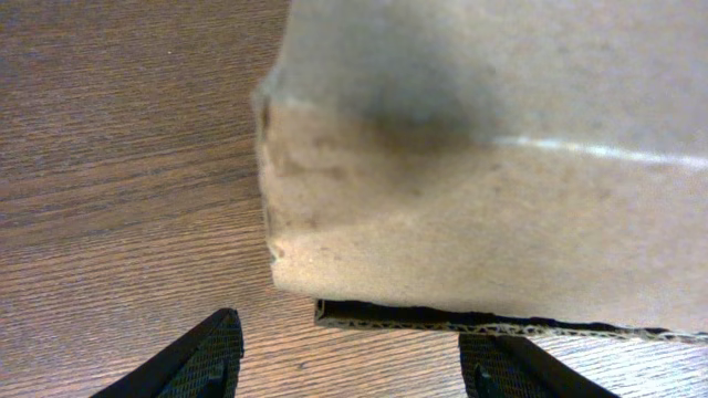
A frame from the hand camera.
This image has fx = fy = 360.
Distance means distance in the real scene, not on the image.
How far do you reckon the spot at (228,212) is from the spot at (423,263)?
~11.7cm

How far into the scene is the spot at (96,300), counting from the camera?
~14.5cm

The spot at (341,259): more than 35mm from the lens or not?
yes

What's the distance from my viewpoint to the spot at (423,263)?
~6.2cm

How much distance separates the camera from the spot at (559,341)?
~15.9cm

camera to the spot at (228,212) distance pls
~15.7cm

